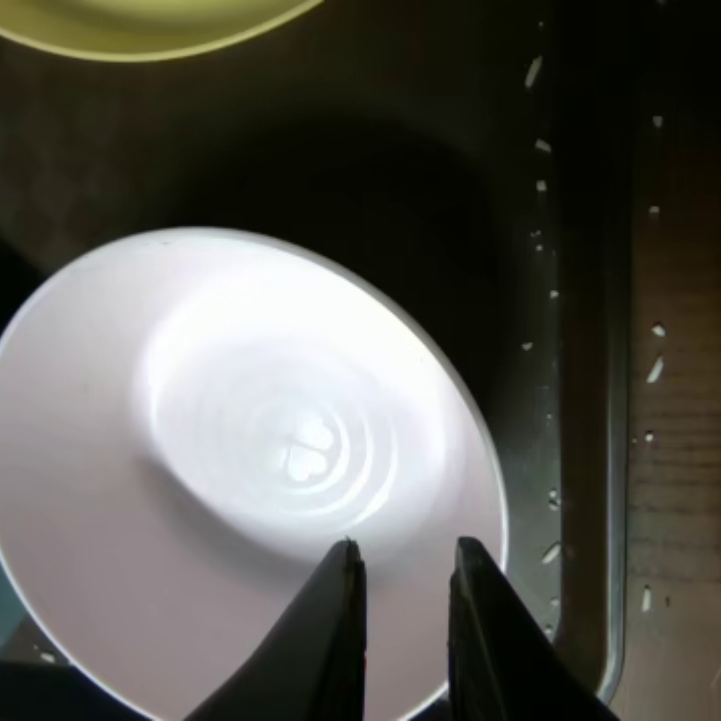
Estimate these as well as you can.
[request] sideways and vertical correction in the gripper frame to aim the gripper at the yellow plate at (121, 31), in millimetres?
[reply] left 68 mm, then up 78 mm
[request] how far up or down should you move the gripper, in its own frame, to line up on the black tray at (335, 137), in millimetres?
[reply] up 54 mm
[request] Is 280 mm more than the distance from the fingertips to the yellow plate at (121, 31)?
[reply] yes
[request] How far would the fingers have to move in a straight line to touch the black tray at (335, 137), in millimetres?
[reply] about 111 mm
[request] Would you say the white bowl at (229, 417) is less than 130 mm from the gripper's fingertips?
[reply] yes
